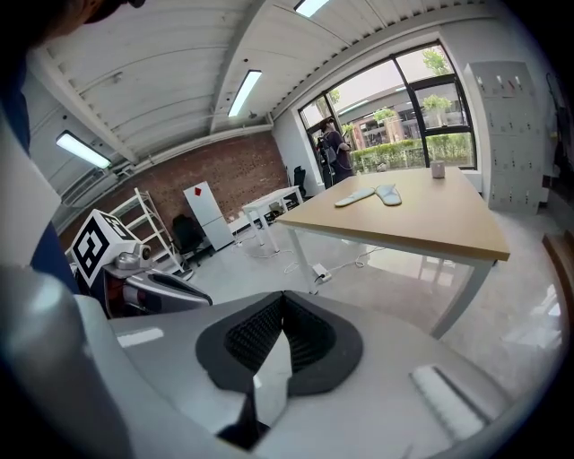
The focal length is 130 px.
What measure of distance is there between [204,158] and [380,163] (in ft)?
12.830

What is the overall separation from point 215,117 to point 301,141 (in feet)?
6.696

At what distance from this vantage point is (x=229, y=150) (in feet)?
9.962

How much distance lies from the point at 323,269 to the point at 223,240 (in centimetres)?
228.3

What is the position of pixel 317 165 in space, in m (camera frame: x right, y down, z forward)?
(0.829, -1.582, 3.343)

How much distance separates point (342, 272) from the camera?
1123 mm

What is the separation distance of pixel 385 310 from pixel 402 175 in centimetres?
90.7

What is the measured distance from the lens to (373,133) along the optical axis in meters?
2.073

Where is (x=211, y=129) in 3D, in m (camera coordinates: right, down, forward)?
(-1.657, -2.125, 2.389)

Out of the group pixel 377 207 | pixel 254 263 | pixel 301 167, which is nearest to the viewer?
pixel 377 207

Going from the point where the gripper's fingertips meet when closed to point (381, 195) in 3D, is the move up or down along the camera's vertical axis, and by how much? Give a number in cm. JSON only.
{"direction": "up", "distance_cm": 18.5}

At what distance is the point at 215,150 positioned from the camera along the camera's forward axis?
285.1 cm

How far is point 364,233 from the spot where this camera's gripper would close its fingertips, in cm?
38.0

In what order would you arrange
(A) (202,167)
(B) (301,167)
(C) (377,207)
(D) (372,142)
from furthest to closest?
1. (B) (301,167)
2. (A) (202,167)
3. (D) (372,142)
4. (C) (377,207)

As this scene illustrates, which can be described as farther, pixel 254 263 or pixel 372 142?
pixel 372 142

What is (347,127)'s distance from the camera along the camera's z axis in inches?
94.44

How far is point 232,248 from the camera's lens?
8.432ft

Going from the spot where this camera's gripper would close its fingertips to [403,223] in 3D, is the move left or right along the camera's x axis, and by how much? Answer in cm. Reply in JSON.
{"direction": "right", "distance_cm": 36.0}

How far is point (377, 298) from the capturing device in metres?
0.764

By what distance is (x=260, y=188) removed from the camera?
12.152ft

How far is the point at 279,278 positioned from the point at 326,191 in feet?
3.220

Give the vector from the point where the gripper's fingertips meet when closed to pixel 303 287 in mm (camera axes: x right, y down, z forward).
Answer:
(167, 510, 1032)

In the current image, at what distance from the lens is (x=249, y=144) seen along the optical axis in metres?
3.311

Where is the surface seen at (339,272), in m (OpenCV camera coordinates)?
(0.486, 0.436, 1.128)

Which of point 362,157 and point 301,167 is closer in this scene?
point 362,157

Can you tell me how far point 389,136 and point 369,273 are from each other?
2.590 meters

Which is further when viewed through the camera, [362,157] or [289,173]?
[289,173]
